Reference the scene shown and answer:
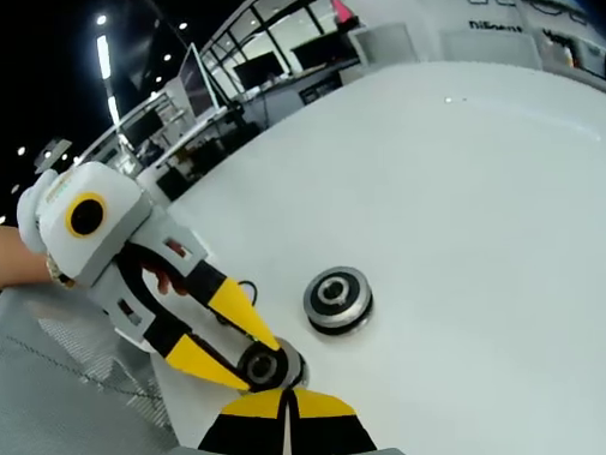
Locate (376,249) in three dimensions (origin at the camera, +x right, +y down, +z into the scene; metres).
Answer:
(0.055, 0.015, 0.183)

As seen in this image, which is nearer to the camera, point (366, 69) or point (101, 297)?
point (101, 297)

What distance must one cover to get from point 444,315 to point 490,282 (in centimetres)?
3.8

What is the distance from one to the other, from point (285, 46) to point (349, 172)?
4.039 metres

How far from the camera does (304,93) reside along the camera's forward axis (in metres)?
1.909

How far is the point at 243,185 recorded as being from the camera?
0.405 meters

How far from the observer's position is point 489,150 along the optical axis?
0.714 feet

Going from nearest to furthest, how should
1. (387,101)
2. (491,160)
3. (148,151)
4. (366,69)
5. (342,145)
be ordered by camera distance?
(491,160), (342,145), (387,101), (366,69), (148,151)

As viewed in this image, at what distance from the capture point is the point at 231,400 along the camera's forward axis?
0.432 feet

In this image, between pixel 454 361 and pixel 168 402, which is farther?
pixel 168 402

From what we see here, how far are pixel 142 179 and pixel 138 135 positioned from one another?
71.5cm

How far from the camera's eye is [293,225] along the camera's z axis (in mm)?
252

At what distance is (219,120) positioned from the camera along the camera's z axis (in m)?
0.663

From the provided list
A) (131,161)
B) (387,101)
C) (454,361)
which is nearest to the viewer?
(454,361)

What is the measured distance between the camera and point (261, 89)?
2315mm

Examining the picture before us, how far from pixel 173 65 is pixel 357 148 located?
17.477ft

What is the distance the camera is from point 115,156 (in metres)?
4.084

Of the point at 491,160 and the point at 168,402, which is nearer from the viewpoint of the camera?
the point at 168,402

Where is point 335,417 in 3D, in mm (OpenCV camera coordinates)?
(12, 64, 69)

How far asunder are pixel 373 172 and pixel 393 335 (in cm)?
18.7

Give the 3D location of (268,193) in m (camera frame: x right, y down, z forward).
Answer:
(-0.046, -0.045, 0.333)

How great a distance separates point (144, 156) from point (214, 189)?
366.6 centimetres

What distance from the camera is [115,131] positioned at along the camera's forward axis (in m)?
3.967
